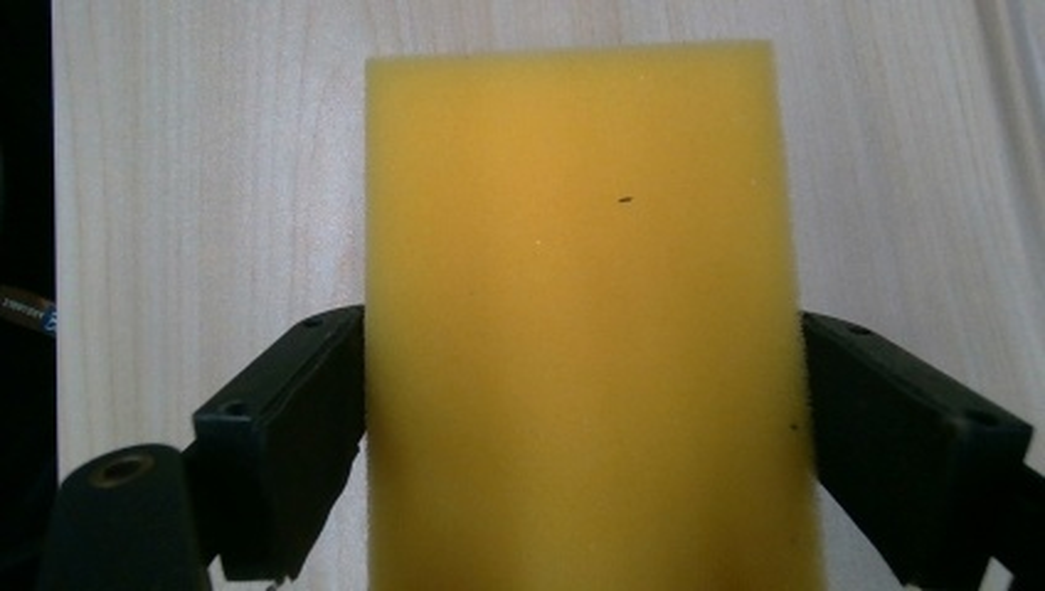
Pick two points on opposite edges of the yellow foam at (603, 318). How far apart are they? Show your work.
True size ≈ 6.0 cm
Edge pixels: (369, 322), (798, 315)
Apparent size = sqrt((798 - 369)^2 + (322 - 315)^2) = 429 px
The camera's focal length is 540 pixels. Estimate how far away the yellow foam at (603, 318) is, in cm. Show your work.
Distance from the camera = focal length * true size / apparent size = 540 * 6.0 / 429 = 7.6 cm
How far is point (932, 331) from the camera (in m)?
0.117
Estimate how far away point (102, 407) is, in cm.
12.2
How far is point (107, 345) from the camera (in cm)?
12.4
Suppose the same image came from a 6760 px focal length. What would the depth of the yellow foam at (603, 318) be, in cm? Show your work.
Distance from the camera = focal length * true size / apparent size = 6760 * 6.0 / 429 = 94.5 cm
